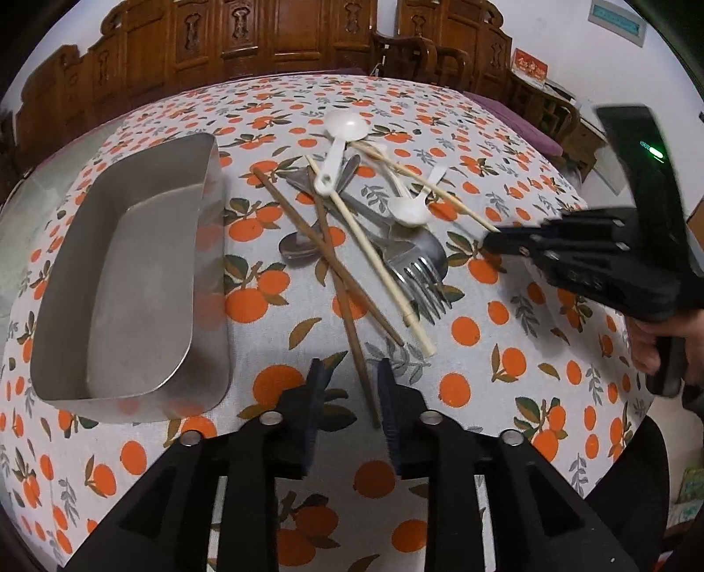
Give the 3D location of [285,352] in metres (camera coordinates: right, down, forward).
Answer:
(-0.036, 0.029, 0.145)

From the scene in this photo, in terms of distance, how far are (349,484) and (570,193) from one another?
0.508 meters

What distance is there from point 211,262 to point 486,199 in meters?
0.261

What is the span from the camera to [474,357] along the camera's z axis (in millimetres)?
155

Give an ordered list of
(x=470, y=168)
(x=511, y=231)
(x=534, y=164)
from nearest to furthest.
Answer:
(x=511, y=231) → (x=470, y=168) → (x=534, y=164)

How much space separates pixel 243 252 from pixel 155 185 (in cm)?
13.4

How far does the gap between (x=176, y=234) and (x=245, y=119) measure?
234 millimetres

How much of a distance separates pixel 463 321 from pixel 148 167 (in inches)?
11.46

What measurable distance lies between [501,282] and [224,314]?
0.652 feet

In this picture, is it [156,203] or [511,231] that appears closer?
[511,231]

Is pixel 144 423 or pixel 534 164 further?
pixel 534 164

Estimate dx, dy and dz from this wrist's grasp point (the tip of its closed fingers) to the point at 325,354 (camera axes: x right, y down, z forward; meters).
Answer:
(-0.014, -0.004, 0.016)

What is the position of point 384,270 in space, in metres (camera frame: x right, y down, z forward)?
(0.022, -0.019, 0.178)

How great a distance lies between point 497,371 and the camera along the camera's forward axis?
15.1 cm

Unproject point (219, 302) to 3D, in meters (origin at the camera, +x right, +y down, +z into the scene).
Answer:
(-0.073, 0.001, 0.138)

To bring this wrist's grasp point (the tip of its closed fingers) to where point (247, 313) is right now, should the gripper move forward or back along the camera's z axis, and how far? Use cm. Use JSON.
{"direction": "forward", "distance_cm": 2.3}

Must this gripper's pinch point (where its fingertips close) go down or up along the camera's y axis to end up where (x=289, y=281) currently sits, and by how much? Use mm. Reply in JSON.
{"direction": "up", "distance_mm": 46}

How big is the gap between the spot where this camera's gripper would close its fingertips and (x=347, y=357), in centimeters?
1.7

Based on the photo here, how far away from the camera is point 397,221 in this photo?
0.189 metres

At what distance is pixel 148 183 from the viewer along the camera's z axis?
18.4 cm

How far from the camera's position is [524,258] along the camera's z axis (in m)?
0.208

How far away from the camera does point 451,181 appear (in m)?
0.254

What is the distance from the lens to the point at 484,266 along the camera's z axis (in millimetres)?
195

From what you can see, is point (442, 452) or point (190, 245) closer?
point (442, 452)

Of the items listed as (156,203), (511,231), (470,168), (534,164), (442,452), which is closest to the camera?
(442,452)

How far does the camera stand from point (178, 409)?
0.331ft

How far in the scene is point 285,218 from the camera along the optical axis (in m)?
0.197
